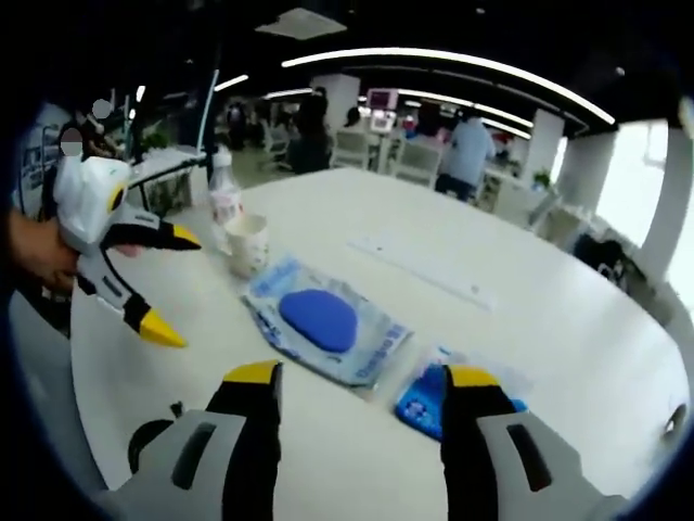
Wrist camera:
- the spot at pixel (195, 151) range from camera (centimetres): 45.1
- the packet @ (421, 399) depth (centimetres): 19.6
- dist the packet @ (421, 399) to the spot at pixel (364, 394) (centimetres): 5.8
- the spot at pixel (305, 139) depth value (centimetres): 316.9
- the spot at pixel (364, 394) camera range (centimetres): 21.0
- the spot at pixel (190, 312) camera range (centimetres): 25.4
